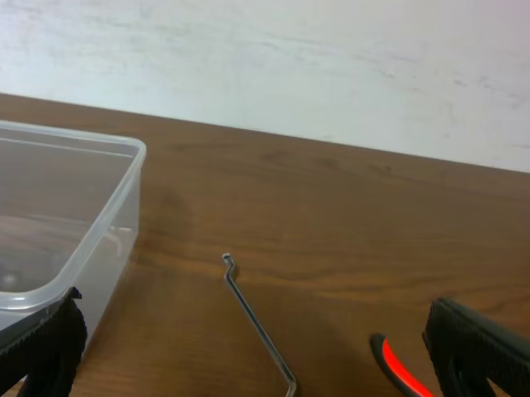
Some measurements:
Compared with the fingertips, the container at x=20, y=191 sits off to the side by 9 inches to the left.
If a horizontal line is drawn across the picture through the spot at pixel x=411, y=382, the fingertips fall above it.
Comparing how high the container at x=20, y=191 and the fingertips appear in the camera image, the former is higher.
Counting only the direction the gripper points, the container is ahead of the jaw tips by 9 inches.
